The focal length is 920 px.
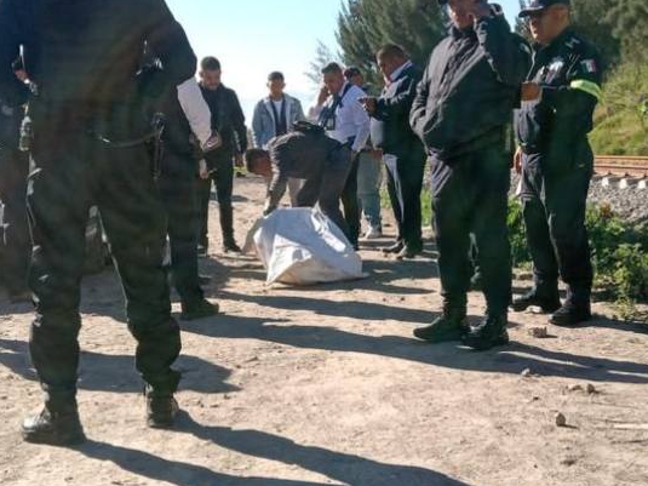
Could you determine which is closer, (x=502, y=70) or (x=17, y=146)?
(x=502, y=70)

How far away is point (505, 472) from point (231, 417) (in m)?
1.36

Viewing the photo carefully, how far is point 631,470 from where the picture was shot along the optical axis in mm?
3461

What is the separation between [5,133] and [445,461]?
4.63 meters

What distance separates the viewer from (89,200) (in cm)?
395

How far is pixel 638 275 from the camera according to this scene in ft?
20.8

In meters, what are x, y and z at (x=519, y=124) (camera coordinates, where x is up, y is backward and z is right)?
(0.79, -6.07, 1.29)

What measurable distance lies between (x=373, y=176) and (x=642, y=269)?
438cm

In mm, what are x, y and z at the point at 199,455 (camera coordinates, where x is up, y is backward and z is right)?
(-865, -3790, -508)

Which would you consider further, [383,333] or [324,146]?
[324,146]

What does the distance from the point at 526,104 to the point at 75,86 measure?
3165 millimetres

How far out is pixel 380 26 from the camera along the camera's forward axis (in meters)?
46.2

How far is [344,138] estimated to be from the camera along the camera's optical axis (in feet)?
30.9

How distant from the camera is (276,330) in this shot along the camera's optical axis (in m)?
6.04

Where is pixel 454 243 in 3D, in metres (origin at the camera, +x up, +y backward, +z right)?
(0.00, -5.46, 0.78)

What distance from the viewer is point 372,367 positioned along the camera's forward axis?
4970 mm

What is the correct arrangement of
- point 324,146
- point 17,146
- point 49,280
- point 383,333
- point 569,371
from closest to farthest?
point 49,280 < point 569,371 < point 383,333 < point 17,146 < point 324,146

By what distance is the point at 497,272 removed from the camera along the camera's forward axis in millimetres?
5301

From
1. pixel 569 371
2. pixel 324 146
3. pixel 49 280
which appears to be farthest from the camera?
pixel 324 146

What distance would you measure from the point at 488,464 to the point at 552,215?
2563mm

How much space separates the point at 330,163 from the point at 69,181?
5017 mm

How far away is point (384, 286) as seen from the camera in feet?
24.4

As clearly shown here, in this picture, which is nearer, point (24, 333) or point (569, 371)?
point (569, 371)
